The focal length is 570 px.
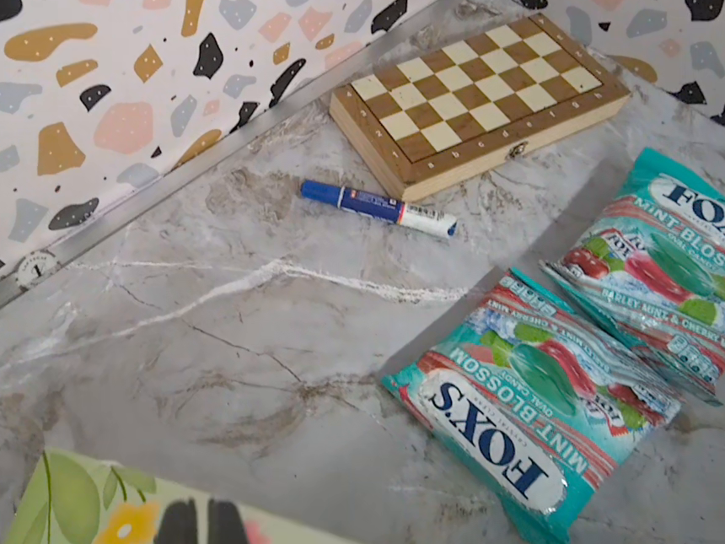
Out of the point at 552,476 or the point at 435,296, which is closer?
the point at 552,476

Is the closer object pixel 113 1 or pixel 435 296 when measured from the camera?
pixel 113 1

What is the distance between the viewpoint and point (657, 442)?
466mm

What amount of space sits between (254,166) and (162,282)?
0.14 metres

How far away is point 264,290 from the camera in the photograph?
1.501 feet

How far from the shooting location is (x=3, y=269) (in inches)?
17.00

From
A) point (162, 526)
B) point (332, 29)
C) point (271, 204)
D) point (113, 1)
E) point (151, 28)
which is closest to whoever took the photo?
point (162, 526)

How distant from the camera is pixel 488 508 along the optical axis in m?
0.42

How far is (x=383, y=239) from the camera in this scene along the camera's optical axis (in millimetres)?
499

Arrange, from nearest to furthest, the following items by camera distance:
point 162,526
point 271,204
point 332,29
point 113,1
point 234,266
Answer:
point 162,526, point 113,1, point 234,266, point 271,204, point 332,29

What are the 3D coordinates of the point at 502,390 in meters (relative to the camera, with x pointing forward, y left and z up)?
(0.422, -0.085, -0.070)

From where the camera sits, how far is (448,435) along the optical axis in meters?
0.41

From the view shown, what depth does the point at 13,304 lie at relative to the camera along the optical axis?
0.41 meters

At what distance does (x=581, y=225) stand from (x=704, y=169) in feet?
0.44

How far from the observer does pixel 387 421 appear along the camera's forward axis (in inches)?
16.98

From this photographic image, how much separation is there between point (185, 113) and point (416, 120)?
0.21 m

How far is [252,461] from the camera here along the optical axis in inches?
15.67

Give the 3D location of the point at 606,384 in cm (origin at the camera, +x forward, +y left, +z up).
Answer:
(45.7, -15.7, -6.8)

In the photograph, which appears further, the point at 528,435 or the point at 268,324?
the point at 268,324

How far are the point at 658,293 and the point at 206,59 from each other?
0.38 m

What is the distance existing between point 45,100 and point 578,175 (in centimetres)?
46.0

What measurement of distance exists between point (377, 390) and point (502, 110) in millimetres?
268

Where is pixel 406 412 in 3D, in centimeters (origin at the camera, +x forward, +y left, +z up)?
(43.8, -2.5, -9.2)
